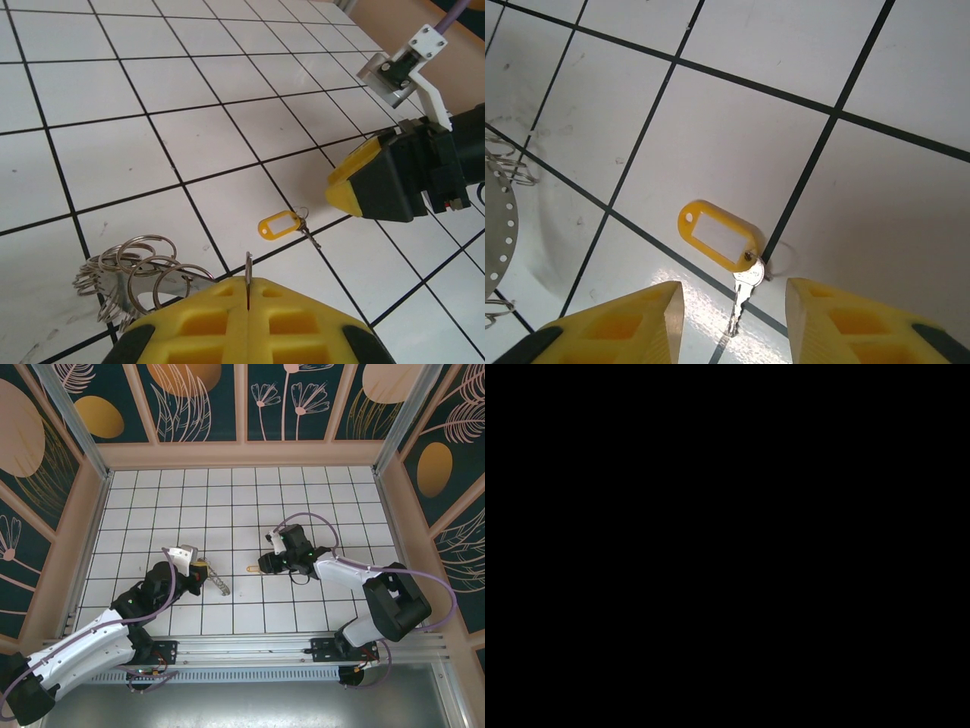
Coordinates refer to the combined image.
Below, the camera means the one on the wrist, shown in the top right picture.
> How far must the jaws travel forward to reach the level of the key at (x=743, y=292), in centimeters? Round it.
4 centimeters
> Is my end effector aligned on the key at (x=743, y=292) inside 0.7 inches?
nope
